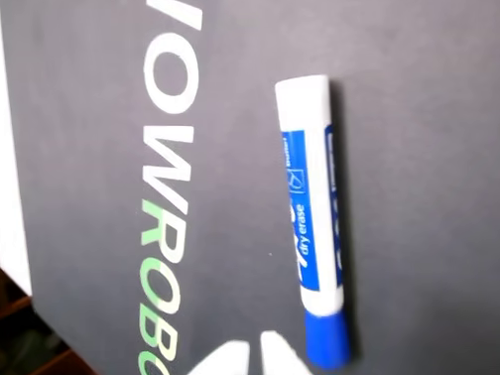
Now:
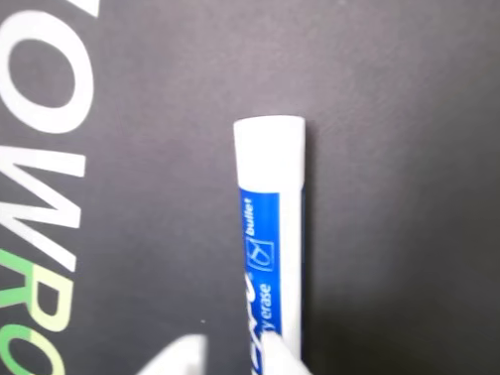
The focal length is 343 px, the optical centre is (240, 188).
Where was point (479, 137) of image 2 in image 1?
[483, 73]
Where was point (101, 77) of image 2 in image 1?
[203, 70]
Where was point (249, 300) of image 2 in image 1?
[292, 221]
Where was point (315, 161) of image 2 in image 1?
[347, 111]
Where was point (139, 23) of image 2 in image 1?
[224, 29]
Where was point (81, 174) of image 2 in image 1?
[191, 140]
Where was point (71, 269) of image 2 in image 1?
[185, 212]
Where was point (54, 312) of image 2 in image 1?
[174, 247]
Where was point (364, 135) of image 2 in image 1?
[383, 85]
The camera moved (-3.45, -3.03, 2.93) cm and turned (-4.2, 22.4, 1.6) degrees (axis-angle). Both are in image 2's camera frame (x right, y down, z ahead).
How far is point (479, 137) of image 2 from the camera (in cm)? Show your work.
Same point in image 1: (483, 73)
Lens distortion: small
With the camera's turn undone = (483, 73) rotated by (4.2, -22.4, -1.6) degrees = (319, 62)
Disparity in x = 319 - 479 = -160 px
Pixels from centre = 319 - 240 = 79 px
Depth = (focal length · move right - pixels from centre · move ahead) / disparity = (343 · (-3.45) - 79 · 2.93) / (-160) = (-1183.35 - 231.47) / (-160) = -1414.82 / (-160) = 8.8 cm
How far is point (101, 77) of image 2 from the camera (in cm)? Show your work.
Same point in image 1: (203, 70)
Lens distortion: small
With the camera's turn undone = (203, 70) rotated by (4.2, -22.4, -1.6) degrees = (45, 26)
Disparity in x = 45 - 101 = -56 px
Pixels from centre = 45 - 240 = -195 px
Depth = (focal length · move right - pixels from centre · move ahead) / disparity = (343 · (-3.45) - (-195) · 2.93) / (-56) = (-1183.35 - (-571.35)) / (-56) = -612 / (-56) = 10.9 cm
